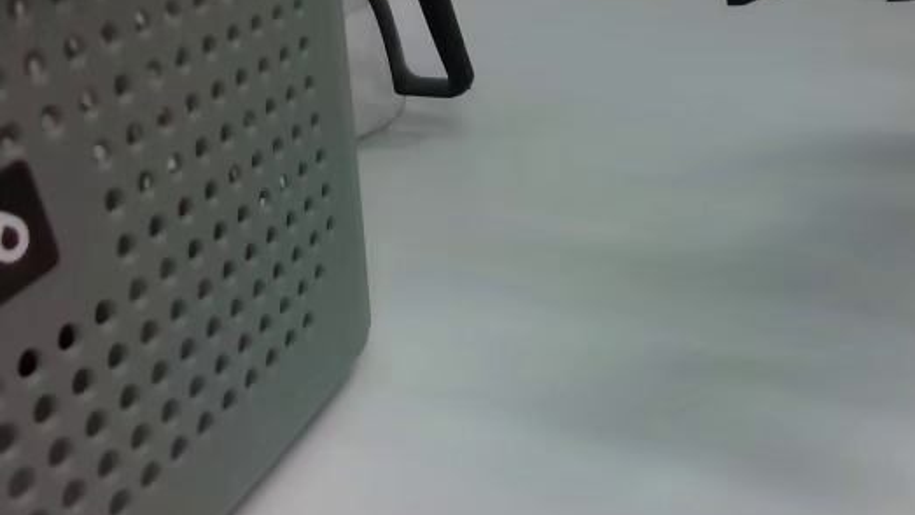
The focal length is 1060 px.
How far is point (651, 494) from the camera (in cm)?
28.6
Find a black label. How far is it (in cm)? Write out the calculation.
Location: (28, 251)
Edge pixels: (29, 174), (29, 286)
Size in pixels = 286 - 174 = 112 px
True size ~ 2.0 cm
Depth = focal length * true size / size in pixels = 1060 * 2.0 / 112 = 18.9 cm
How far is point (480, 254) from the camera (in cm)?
41.8
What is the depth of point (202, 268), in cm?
24.4
